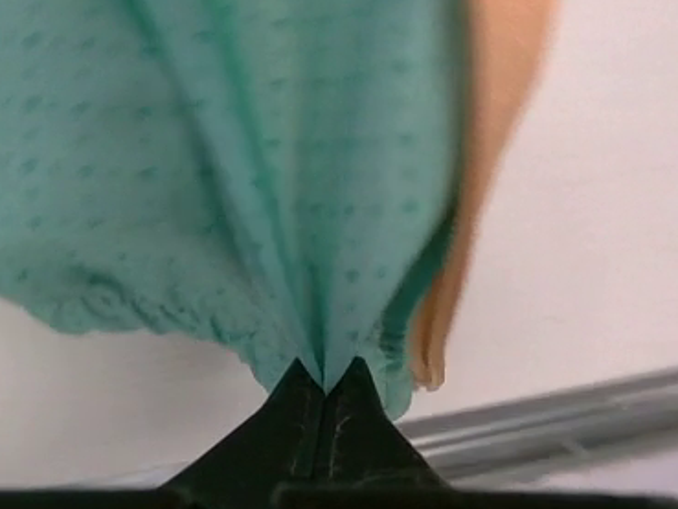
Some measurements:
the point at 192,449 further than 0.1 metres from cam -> Yes.
